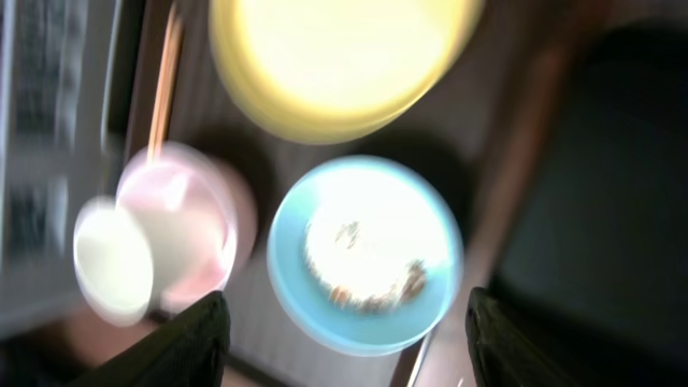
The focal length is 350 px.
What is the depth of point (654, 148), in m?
0.195
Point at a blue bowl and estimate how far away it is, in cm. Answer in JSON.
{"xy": [361, 181], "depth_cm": 24.4}
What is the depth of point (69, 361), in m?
0.408
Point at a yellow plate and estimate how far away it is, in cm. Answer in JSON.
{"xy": [328, 63], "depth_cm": 25.1}
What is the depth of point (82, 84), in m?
0.270
